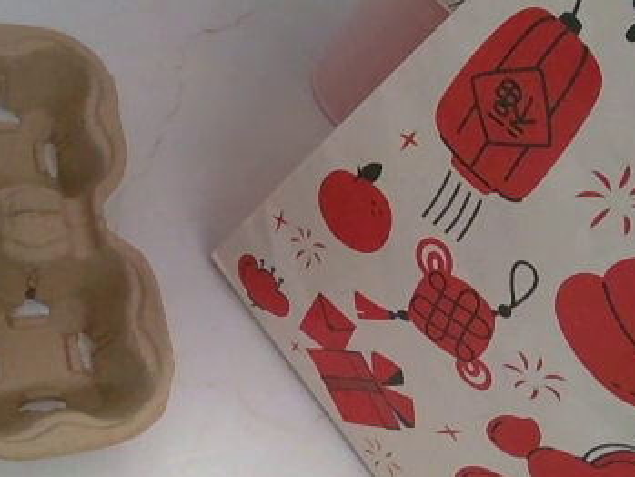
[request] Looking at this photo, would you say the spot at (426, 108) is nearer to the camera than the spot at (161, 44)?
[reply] Yes.
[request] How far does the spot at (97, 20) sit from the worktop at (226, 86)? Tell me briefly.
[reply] Straight line: 8.7 centimetres.
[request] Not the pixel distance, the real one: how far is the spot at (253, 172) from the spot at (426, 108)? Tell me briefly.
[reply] 19.0 centimetres or so.
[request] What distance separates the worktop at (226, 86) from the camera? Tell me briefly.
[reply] Maybe 45.5 centimetres.
